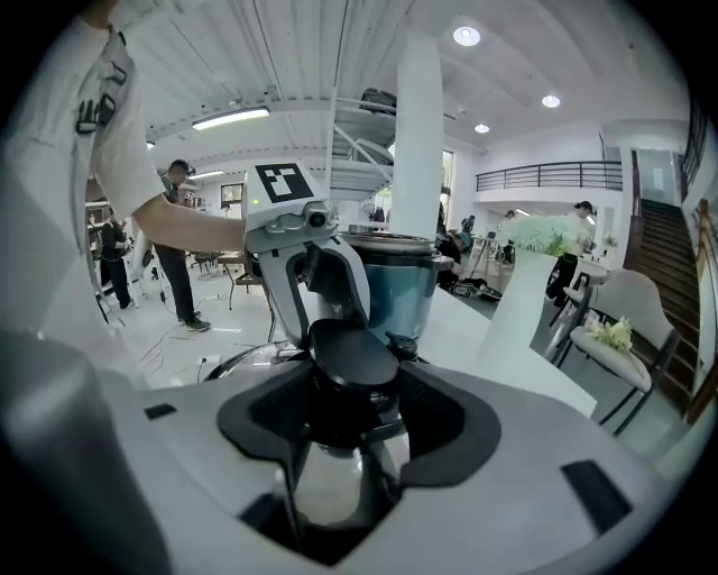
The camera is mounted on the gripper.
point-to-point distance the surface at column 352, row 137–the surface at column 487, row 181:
6.71 m
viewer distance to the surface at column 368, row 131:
1.20 m
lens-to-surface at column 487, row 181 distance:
5.01 m
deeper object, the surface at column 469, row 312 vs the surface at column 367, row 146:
the surface at column 367, row 146
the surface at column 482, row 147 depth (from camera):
4.54 m
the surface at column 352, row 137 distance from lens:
1.33 m
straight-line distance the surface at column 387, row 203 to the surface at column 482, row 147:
4.49 m
